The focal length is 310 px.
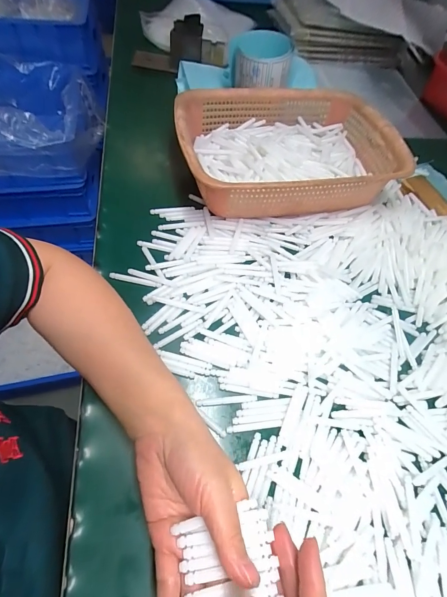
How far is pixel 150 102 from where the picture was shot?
63.4 cm

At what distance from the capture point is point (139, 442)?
0.767 ft

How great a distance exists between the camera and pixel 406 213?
1.415 ft

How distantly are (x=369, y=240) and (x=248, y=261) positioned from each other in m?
0.165

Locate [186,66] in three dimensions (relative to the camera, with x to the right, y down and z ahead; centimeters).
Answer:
(-6.6, -40.8, 54.9)

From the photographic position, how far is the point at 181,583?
19.6 centimetres

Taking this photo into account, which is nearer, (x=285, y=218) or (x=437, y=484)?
(x=437, y=484)

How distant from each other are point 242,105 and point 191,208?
0.601 ft

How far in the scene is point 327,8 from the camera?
0.579 metres

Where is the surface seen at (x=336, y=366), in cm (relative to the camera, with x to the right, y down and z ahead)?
(11.6, 6.9, 32.0)

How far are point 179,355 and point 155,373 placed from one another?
2.46 inches

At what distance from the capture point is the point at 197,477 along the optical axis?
0.202 metres

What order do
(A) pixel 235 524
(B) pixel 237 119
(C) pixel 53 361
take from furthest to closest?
(C) pixel 53 361, (B) pixel 237 119, (A) pixel 235 524

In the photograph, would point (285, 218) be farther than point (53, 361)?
No

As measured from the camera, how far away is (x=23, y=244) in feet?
0.906

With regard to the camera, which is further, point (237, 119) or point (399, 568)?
point (237, 119)

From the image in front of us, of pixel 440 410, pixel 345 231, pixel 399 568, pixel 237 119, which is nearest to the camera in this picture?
pixel 399 568

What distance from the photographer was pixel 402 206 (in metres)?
0.446

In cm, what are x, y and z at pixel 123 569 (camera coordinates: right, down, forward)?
(-7.5, 20.3, 23.4)

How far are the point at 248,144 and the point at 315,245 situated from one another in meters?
0.178

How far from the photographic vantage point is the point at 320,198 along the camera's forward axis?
0.397m

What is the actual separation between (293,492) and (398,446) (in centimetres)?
11.5

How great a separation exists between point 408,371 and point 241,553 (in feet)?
0.834
